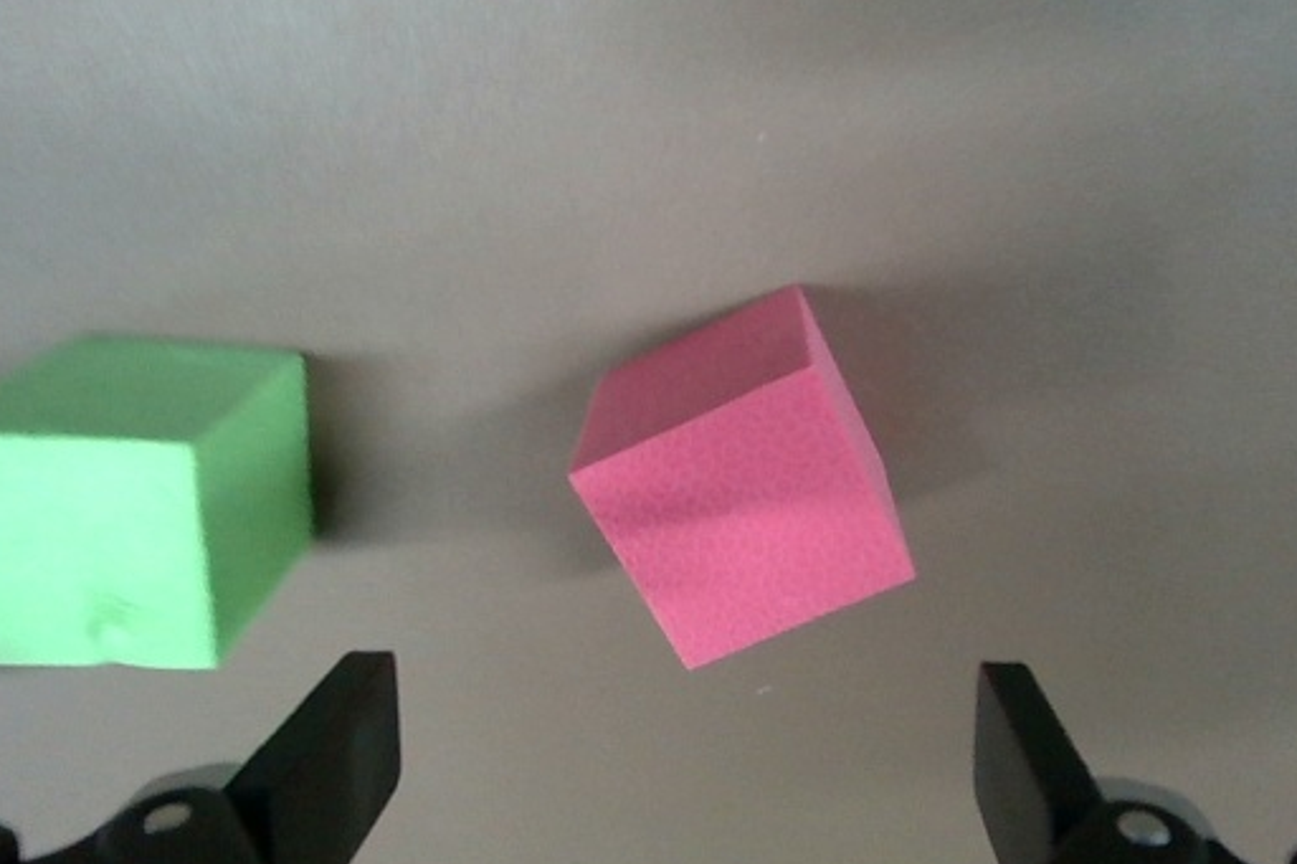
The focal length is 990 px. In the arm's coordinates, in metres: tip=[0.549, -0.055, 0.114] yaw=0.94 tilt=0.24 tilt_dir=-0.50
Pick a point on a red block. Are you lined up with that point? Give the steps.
Red block: pixel (746, 482)
Going straight down, the gripper lands at: (695, 530)
Offset right in the picture ≈ 0.012 m
Offset up in the picture ≈ 0.012 m
Picture right, in the arm's axes = (cos(yaw), sin(yaw)) = (cos(0.94), sin(0.94)) = (0.590, 0.808)
Picture up, in the arm's axes = (-sin(yaw), cos(yaw)) = (-0.808, 0.590)
Move = offset right * picture right + offset up * picture up = 0.012 * (0.590, 0.808) + 0.012 * (-0.808, 0.590) = (-0.003, 0.017) m
Goal = tip + move = (0.549, -0.055) + (-0.003, 0.017) = (0.546, -0.038) m
Distance to move = sqrt((-0.003)^2 + 0.017^2) = 0.017 m
Lined up (within 0.02 m)? 0.017 < 0.02, so yes
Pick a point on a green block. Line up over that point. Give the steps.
Green block: pixel (115, 505)
Going straight down, the gripper lands at: (695, 530)
Offset right in the picture ≈ -0.127 m
Offset up in the picture ≈ 0.011 m
Picture right, in the arm's axes = (cos(yaw), sin(yaw)) = (cos(0.94), sin(0.94)) = (0.590, 0.808)
Picture up, in the arm's axes = (-sin(yaw), cos(yaw)) = (-0.808, 0.590)
Move = offset right * picture right + offset up * picture up = -0.127 * (0.590, 0.808) + 0.011 * (-0.808, 0.590) = (-0.084, -0.096) m
Goal = tip + move = (0.549, -0.055) + (-0.084, -0.096) = (0.465, -0.151) m
Distance to move = sqrt((-0.084)^2 + (-0.096)^2) = 0.128 m
Lined up before the move (within 0.02 m)? 0.128 >= 0.02, so no
